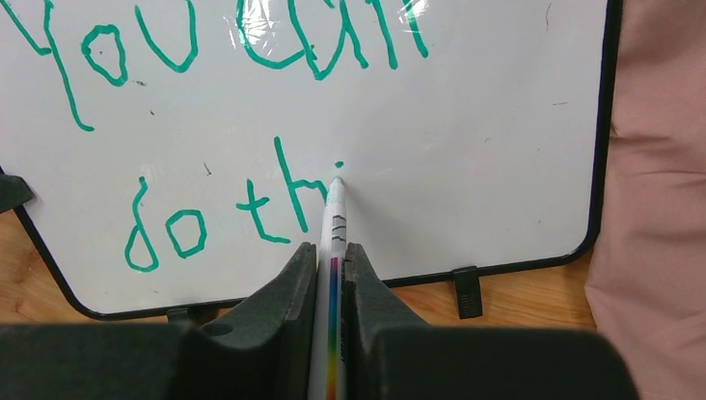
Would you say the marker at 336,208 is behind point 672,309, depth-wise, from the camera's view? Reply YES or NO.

NO.

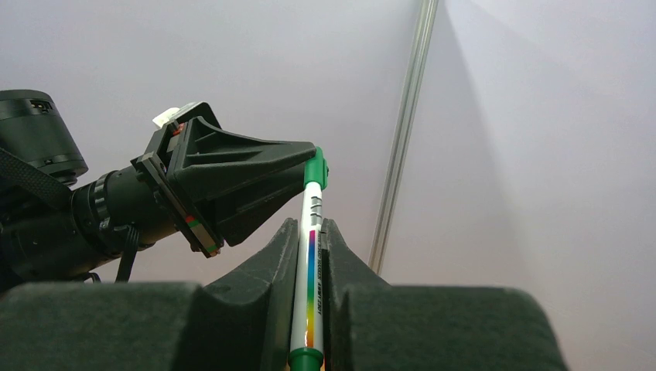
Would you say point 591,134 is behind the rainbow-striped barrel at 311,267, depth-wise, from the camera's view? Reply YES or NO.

YES.

